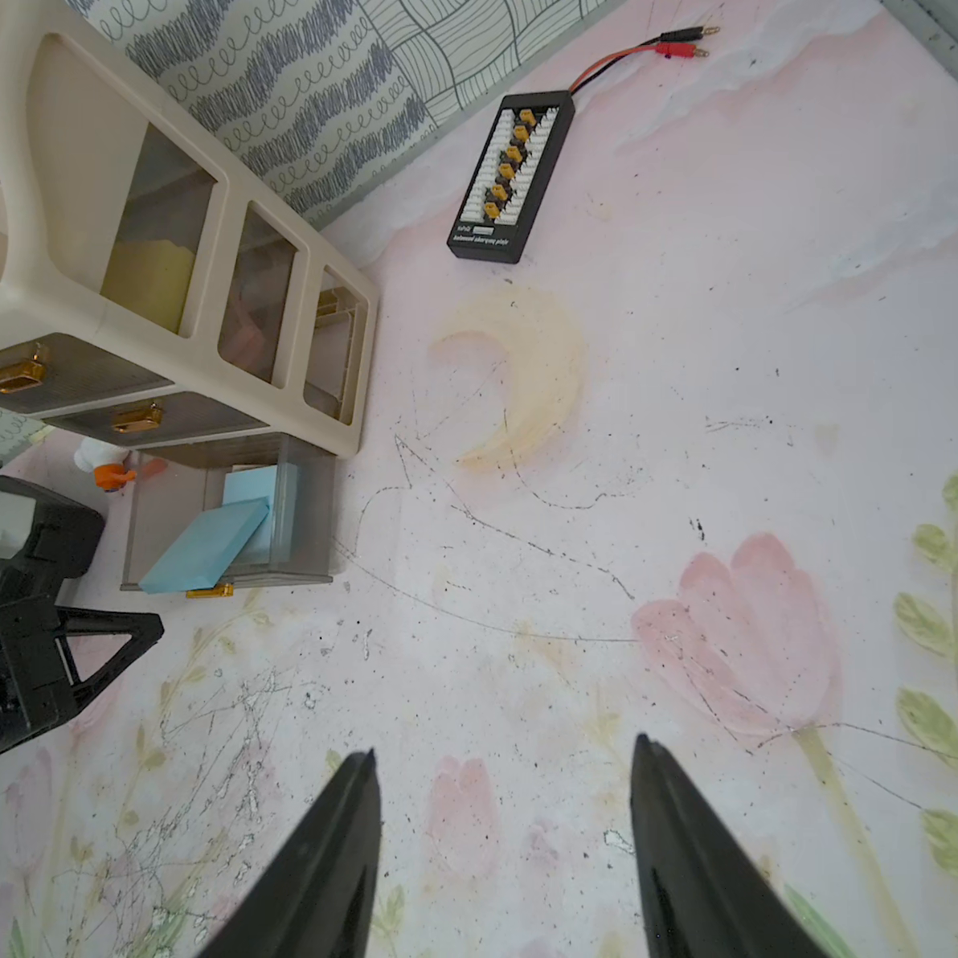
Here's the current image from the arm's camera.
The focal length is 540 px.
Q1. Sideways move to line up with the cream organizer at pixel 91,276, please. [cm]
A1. 21.9 cm left.

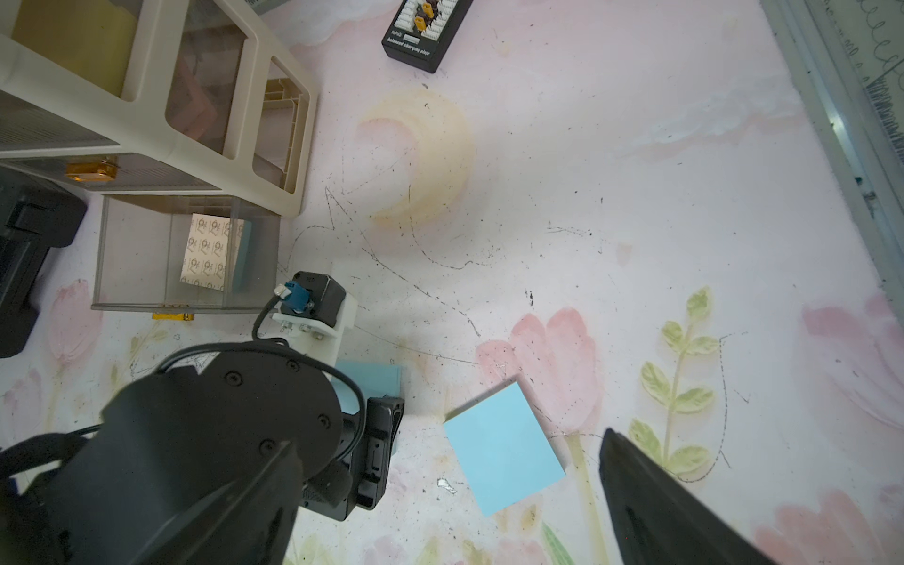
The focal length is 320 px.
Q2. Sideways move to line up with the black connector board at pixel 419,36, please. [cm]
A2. 3.4 cm left.

